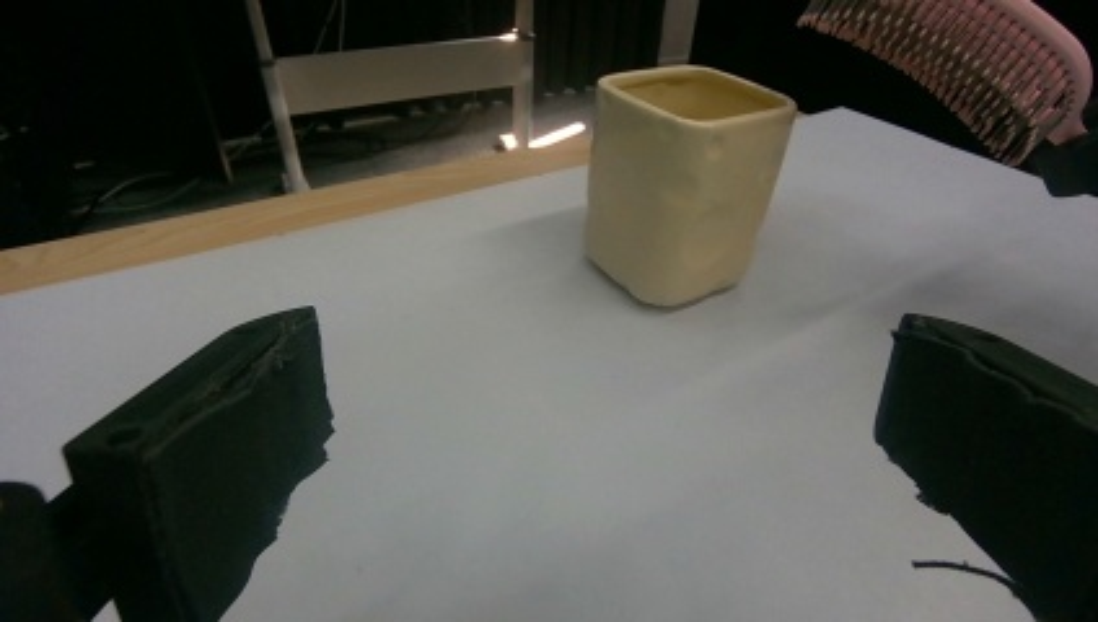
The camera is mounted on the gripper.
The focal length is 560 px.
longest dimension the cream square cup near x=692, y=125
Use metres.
0.14 metres
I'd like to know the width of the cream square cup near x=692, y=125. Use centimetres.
10 centimetres
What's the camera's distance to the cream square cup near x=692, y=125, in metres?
0.25 metres
